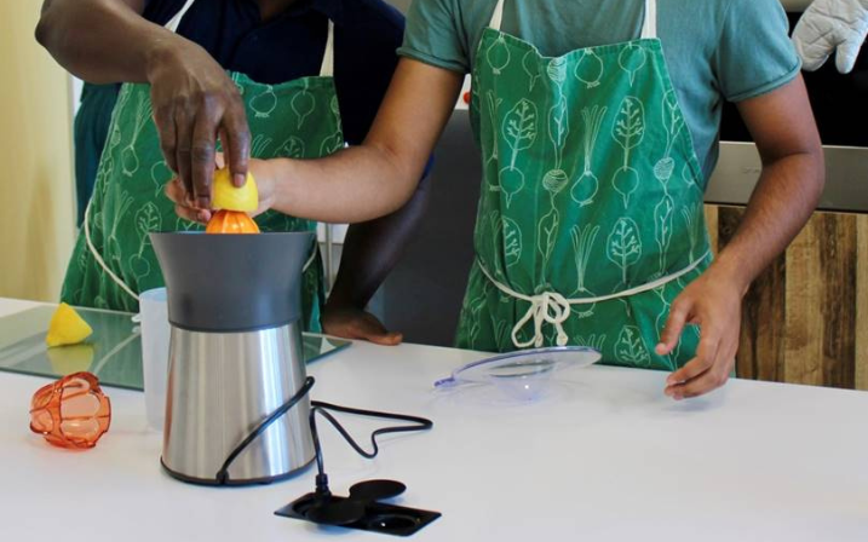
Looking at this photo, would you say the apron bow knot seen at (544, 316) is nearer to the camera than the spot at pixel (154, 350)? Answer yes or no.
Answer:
no
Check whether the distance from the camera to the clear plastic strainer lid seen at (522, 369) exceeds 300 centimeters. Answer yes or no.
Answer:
no
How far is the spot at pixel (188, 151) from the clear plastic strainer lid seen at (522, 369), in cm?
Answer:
Between the spot at pixel (188, 151) and the clear plastic strainer lid seen at (522, 369), the distance is 44.3 centimeters.
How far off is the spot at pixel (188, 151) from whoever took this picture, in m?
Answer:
The spot at pixel (188, 151) lies at roughly 1.692 meters from the camera.
